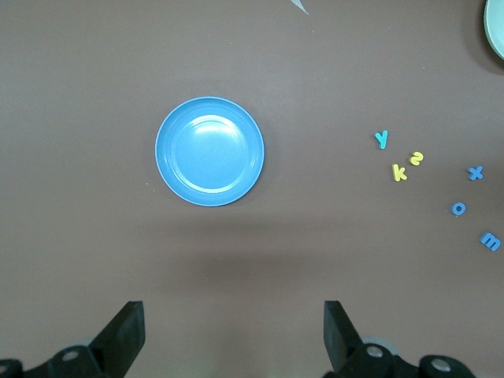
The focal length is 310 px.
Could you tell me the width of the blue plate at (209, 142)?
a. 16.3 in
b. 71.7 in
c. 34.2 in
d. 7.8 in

d

